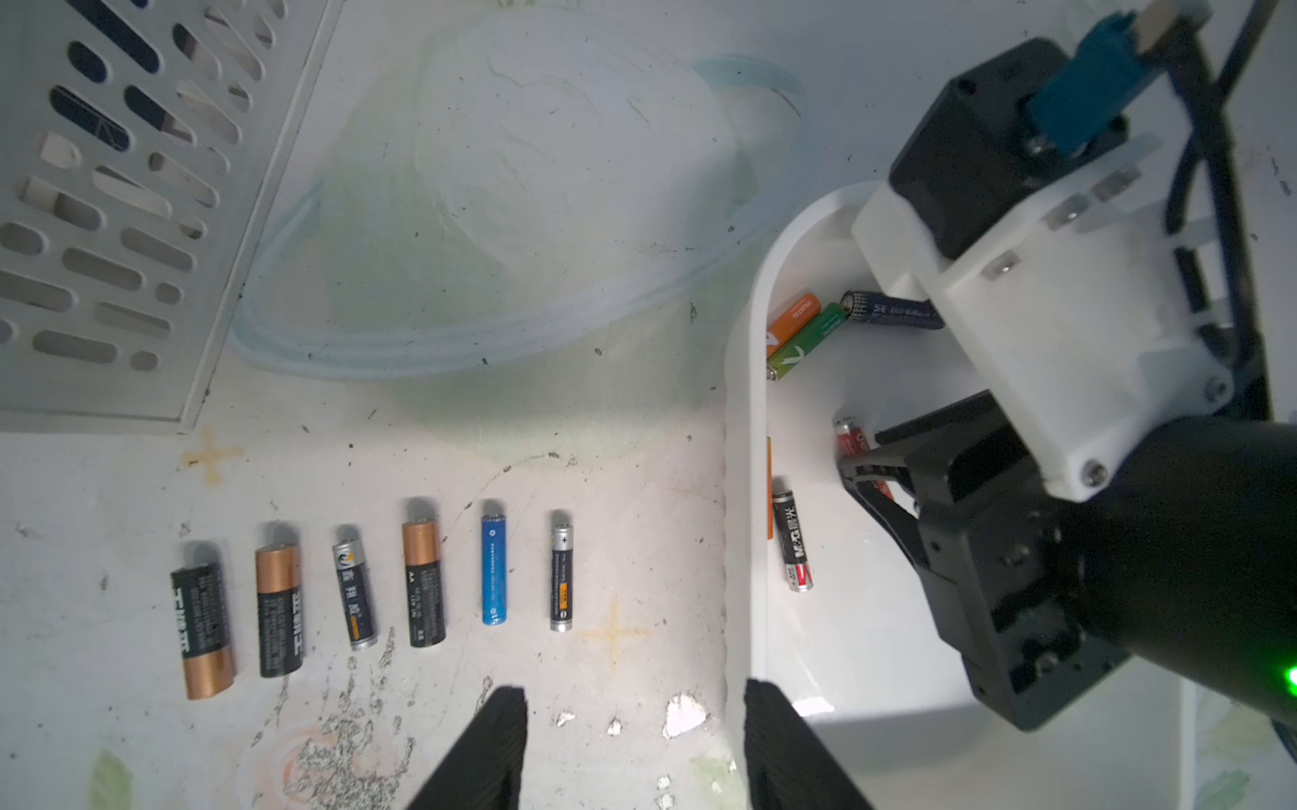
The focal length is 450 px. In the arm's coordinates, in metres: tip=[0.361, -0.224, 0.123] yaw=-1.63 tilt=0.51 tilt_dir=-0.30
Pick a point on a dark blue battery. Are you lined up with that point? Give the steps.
Dark blue battery: at (493, 521)
Spot straight below the gripper: (606, 548)
Gap right in the picture: about -0.048 m
Gap up in the picture: about 0.014 m
Picture right, in the arm's axes = (cos(yaw), sin(yaw)) = (cos(-1.63), sin(-1.63)) = (-0.059, -0.998)
Picture up, in the arm's axes = (-sin(yaw), cos(yaw)) = (0.998, -0.059)
Move = gap right * picture right + gap up * picture up = -0.048 * (-0.059, -0.998) + 0.014 * (0.998, -0.059) = (0.017, 0.047) m
Target = tip + move = (0.361, -0.224) + (0.017, 0.047) = (0.378, -0.177) m
Distance to move = sqrt(0.017^2 + 0.047^2) = 0.050 m
Lined up (within 0.02 m)? 0.050 >= 0.02, so no
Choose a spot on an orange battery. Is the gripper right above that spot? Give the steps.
Orange battery: at (804, 310)
Spot straight below the gripper: (606, 548)
Gap right in the picture: about 0.089 m
Gap up in the picture: about 0.099 m
Picture right, in the arm's axes = (cos(yaw), sin(yaw)) = (cos(-1.63), sin(-1.63)) = (-0.059, -0.998)
Picture up, in the arm's axes = (-sin(yaw), cos(yaw)) = (0.998, -0.059)
Move = gap right * picture right + gap up * picture up = 0.089 * (-0.059, -0.998) + 0.099 * (0.998, -0.059) = (0.094, -0.095) m
Target = tip + move = (0.361, -0.224) + (0.094, -0.095) = (0.455, -0.319) m
Distance to move = sqrt(0.094^2 + (-0.095)^2) = 0.134 m
Lined up (within 0.02 m)? 0.134 >= 0.02, so no
